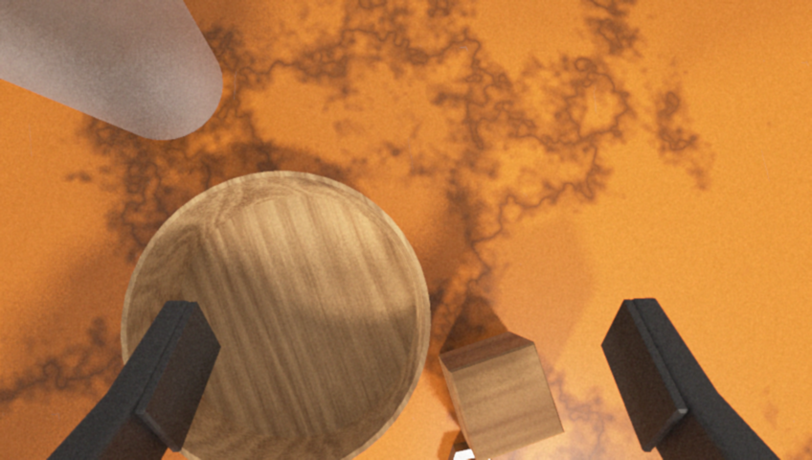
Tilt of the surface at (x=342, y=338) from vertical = 90°
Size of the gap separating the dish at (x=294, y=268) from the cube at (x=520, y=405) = 0.9 centimetres
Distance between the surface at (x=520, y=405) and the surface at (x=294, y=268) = 9.6 centimetres
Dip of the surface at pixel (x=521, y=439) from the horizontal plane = 0°
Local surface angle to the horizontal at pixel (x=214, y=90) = 85°
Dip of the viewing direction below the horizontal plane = 83°
